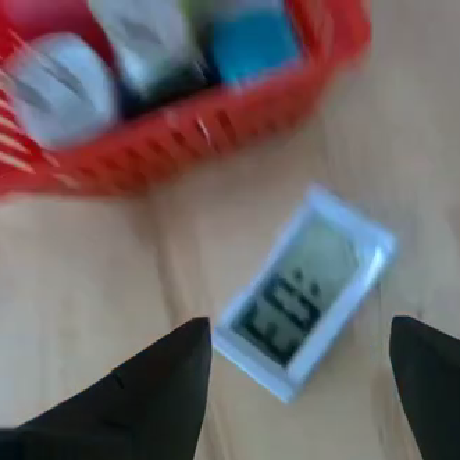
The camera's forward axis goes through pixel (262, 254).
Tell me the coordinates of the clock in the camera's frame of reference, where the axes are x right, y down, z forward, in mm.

(12, 12, 137)

